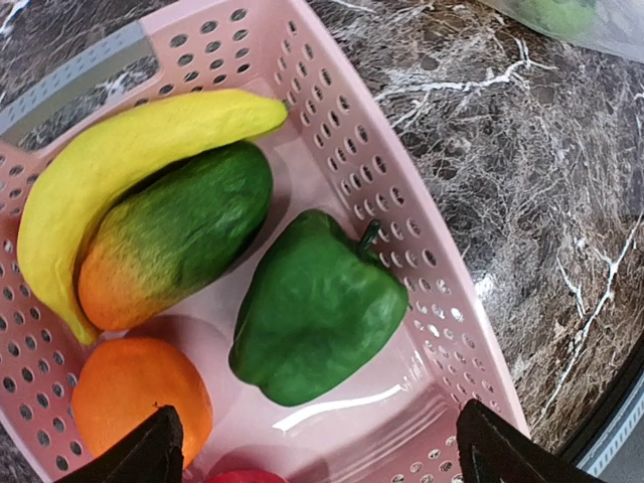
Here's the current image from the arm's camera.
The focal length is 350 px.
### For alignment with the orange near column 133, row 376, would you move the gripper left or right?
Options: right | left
left

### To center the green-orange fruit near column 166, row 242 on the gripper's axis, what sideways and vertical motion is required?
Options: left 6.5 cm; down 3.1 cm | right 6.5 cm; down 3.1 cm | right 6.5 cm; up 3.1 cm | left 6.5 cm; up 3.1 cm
left 6.5 cm; up 3.1 cm

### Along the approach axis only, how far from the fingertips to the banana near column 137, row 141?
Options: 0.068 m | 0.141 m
0.068 m

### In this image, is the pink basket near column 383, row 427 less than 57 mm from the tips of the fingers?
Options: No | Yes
No

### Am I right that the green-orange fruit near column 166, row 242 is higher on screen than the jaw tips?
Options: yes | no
yes

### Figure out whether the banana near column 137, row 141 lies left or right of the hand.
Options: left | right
left

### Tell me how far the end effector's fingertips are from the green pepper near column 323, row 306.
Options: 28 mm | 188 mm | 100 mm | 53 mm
53 mm

